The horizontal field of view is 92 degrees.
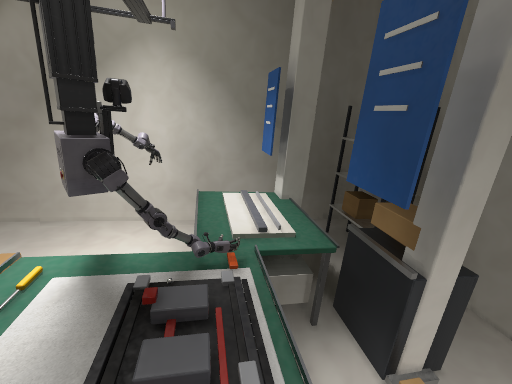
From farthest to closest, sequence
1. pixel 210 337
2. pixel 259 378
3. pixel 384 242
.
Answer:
pixel 384 242
pixel 210 337
pixel 259 378

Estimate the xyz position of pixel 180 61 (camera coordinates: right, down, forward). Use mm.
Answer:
(-983, -1699, 3202)

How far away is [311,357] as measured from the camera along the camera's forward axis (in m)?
1.82

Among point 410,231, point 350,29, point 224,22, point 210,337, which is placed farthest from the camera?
point 350,29

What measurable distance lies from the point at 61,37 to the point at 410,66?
1415 mm

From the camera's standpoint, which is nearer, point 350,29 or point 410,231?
point 410,231

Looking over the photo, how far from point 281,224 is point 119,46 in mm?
2954

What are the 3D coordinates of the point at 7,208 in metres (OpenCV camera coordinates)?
(-3.355, 0.223, 3.321)

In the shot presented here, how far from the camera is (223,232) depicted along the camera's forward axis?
193.6 cm

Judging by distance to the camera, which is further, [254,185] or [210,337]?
[254,185]

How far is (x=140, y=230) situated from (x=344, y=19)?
411.4cm

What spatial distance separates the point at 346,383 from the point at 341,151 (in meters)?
2.69

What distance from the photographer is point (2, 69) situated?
286.4cm

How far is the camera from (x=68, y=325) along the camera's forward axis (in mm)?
967

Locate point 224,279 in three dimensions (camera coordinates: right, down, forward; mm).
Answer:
(-154, 428, 1205)

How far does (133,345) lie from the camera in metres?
0.87

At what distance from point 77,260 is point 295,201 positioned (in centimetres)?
211.9

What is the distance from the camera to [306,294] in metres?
2.23

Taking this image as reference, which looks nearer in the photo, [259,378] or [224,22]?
[259,378]

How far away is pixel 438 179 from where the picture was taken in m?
1.41

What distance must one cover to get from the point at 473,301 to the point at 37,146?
5285 millimetres

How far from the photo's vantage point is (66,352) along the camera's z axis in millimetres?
863

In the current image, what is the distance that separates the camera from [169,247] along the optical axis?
10.134 ft
